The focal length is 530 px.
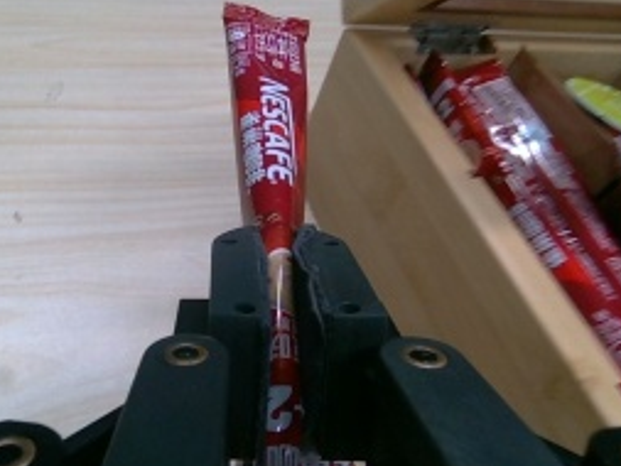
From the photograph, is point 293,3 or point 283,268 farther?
point 293,3

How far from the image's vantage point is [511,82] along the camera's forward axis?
0.787 feet

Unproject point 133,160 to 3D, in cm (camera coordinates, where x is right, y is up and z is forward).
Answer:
(-8.0, 3.3, 23.2)

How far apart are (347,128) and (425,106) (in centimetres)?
3.5

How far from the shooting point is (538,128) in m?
0.206

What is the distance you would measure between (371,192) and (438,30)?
7.3 centimetres

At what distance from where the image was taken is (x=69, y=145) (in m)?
0.226

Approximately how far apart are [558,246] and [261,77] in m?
0.104

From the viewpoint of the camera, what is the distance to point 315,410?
77mm

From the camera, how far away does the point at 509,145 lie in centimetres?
19.8

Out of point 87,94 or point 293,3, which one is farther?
point 293,3

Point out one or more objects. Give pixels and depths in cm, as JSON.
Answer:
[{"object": "box wall", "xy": [447, 258], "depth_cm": 16.8}, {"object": "stick", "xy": [268, 111], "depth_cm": 11.3}]

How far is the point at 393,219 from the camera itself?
19.1cm

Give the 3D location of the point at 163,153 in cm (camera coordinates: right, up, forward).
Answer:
(-6.8, 3.7, 24.1)

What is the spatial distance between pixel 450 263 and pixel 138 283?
11.0 centimetres

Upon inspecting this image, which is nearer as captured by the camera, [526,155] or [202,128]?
[526,155]

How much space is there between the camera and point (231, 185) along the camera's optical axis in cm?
24.1

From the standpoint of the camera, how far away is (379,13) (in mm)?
198
